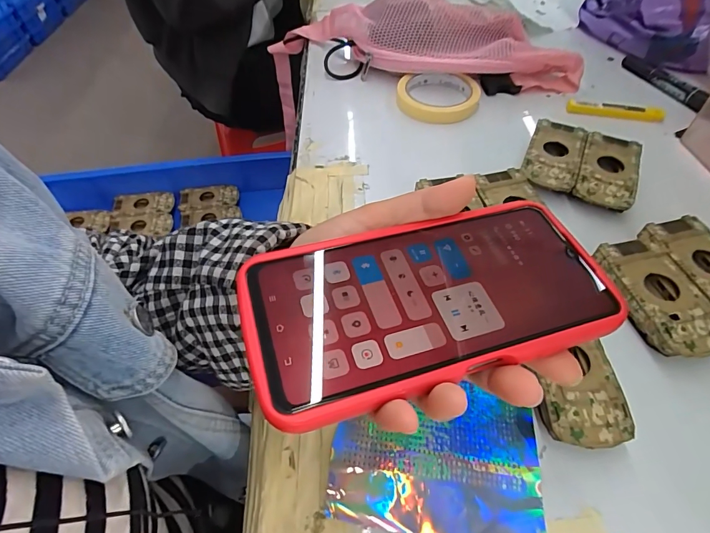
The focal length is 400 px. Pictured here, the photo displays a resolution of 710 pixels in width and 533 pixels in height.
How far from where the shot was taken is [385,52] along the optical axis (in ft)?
1.618

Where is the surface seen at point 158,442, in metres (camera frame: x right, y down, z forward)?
(-0.130, 0.116, 0.263)

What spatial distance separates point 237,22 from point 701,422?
82.2cm

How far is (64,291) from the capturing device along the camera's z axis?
0.156 m

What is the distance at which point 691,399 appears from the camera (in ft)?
0.861

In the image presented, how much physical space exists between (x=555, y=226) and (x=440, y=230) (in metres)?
0.062

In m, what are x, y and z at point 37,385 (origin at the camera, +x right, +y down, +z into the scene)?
(-0.106, 0.040, 0.133)

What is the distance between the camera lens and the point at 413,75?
1.622 feet

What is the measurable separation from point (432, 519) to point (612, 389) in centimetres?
13.7

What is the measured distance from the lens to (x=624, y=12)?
532 mm

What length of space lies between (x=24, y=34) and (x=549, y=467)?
9.583 feet

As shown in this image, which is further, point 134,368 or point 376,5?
point 376,5

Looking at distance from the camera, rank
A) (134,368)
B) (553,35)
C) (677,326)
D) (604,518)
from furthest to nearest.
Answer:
(553,35) > (677,326) > (604,518) > (134,368)

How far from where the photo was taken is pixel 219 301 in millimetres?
207

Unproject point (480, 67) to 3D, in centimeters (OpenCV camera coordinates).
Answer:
(15.1, -23.8, 47.6)

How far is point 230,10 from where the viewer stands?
2.267 ft

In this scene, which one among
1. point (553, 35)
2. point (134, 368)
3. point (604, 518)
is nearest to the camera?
point (134, 368)

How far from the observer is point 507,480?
0.784 feet

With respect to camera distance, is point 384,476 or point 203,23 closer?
point 384,476

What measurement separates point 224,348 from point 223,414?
0.065 metres

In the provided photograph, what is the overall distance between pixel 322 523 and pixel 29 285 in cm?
19.1

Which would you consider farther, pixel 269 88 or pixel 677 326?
pixel 269 88

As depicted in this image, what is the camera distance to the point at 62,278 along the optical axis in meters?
0.157
